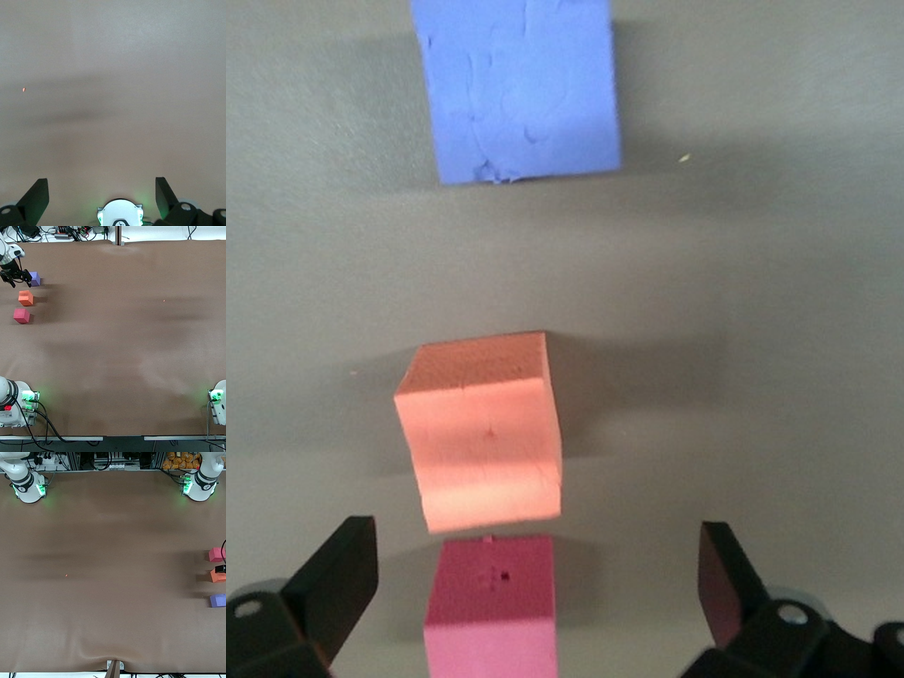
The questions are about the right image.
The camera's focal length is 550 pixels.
1. If the end effector should aim straight at the red-pink cube at pixel (491, 608), what in-plane move is needed in millimeters? No need to be exact.
Left: 28 mm; down: 70 mm
2. If I wanted my jaws lined up with the purple-blue cube at pixel (517, 88), how far would I slide sideways in millimeters? No need to be exact.
Left: 8 mm
3. From fingertips to the orange block at pixel (483, 424), what's the distance in millimeters? No need to be exact.
Roughly 65 mm
4. How much does the wrist need to advance for the fingertips to be even with the red-pink cube at pixel (491, 608) in millimeters? No need to be exact.
Roughly 87 mm
